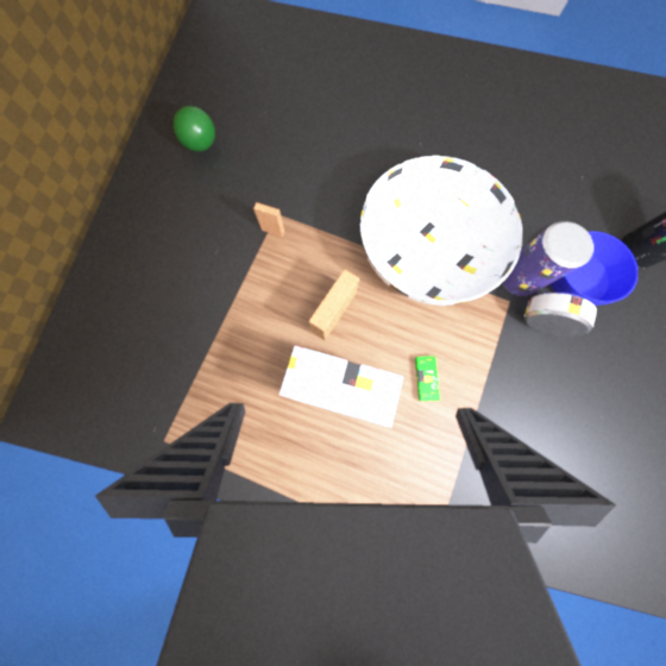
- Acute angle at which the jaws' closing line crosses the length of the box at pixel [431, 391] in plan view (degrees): 87
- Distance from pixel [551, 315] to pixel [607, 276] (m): 0.176
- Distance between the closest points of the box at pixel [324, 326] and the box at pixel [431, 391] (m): 0.135
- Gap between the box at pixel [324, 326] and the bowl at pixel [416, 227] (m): 0.029
